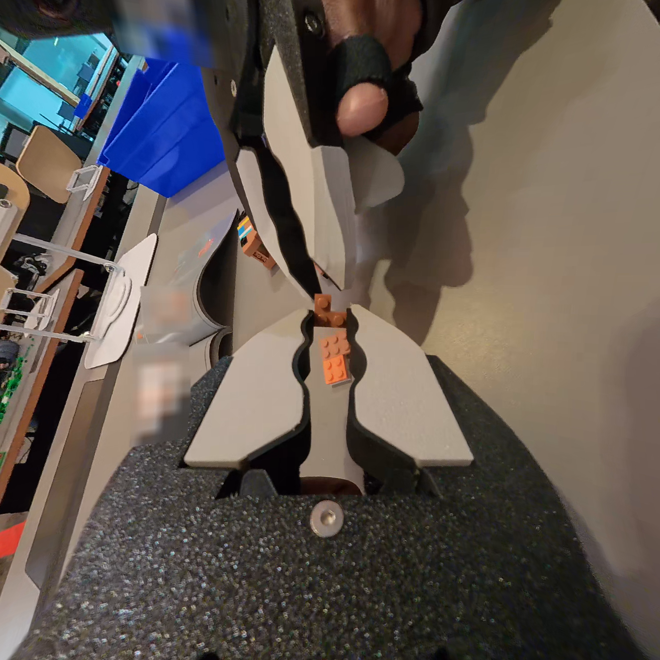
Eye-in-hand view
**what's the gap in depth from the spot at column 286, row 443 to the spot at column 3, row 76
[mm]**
4333 mm.

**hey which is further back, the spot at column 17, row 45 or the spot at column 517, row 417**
The spot at column 17, row 45.

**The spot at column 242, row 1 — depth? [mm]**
103 mm.

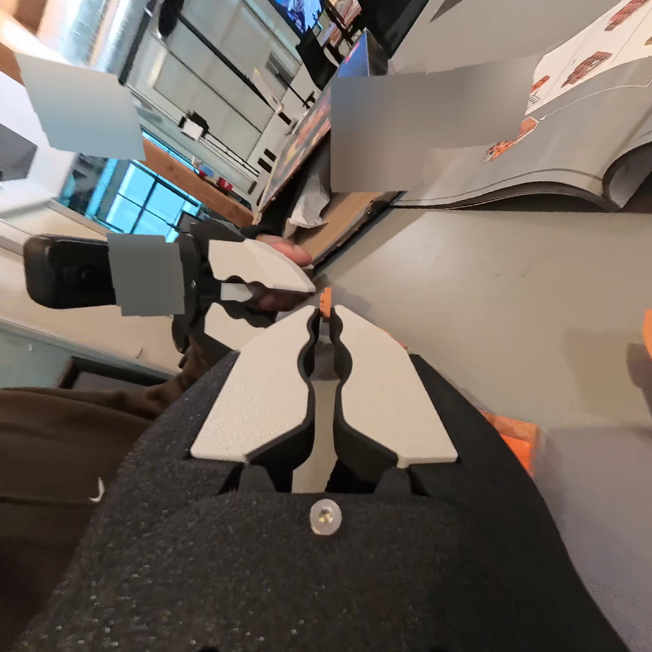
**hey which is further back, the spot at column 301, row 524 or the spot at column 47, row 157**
The spot at column 47, row 157.

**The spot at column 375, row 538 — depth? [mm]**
47 mm.

